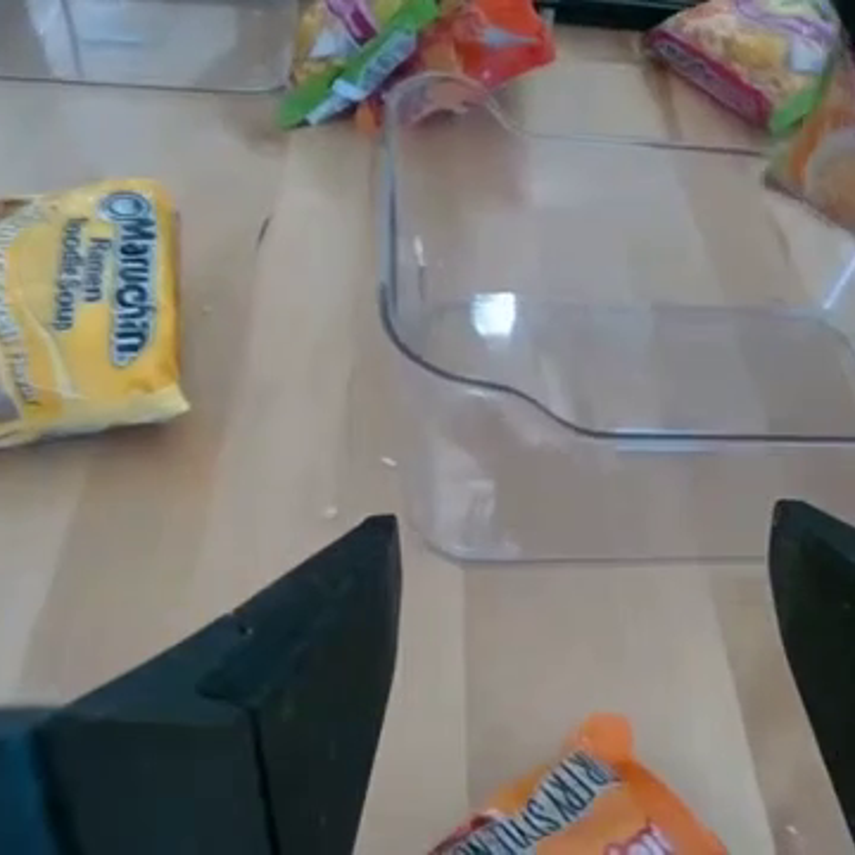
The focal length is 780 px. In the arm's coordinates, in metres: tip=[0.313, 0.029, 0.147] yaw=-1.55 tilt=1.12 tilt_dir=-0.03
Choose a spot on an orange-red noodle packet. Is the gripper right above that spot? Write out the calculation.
Orange-red noodle packet: at (590, 806)
Spot straight below the gripper: (489, 831)
Error right in the picture ≈ 0.026 m
Error up in the picture ≈ 0.004 m
Picture right, in the arm's axes = (cos(yaw), sin(yaw)) = (cos(-1.55), sin(-1.55)) = (0.021, -1.000)
Picture up, in the arm's axes = (-sin(yaw), cos(yaw)) = (1.000, 0.021)
Move = error right × picture right + error up × picture up = 0.026 × (0.021, -1.000) + 0.004 × (1.000, 0.021) = (0.005, -0.026) m
New position = tip + move = (0.313, 0.029) + (0.005, -0.026) = (0.318, 0.003) m
Length of the move = √(0.005² + (-0.026)²) = 0.026 m
Lined up (within 0.02 m)? 0.026 ≥ 0.02, so no
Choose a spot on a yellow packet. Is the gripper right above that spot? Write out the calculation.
Yellow packet: at (32, 321)
Spot straight below the gripper: (489, 831)
Error right in the picture ≈ -0.172 m
Error up in the picture ≈ 0.161 m
Picture right, in the arm's axes = (cos(yaw), sin(yaw)) = (cos(-1.55), sin(-1.55)) = (0.021, -1.000)
Picture up, in the arm's axes = (-sin(yaw), cos(yaw)) = (1.000, 0.021)
Move = error right × picture right + error up × picture up = -0.172 × (0.021, -1.000) + 0.161 × (1.000, 0.021) = (0.157, 0.175) m
New position = tip + move = (0.313, 0.029) + (0.157, 0.175) = (0.470, 0.204) m
Length of the move = √(0.157² + 0.175²) = 0.235 m
Lined up (within 0.02 m)? 0.235 ≥ 0.02, so no
